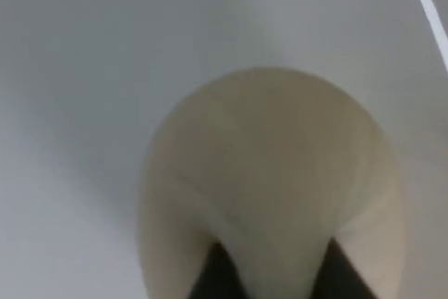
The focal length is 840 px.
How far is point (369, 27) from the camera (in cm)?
16.7
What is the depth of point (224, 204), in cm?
11.9
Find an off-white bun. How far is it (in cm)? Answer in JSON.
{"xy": [270, 164], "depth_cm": 12.1}
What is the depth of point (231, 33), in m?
0.175
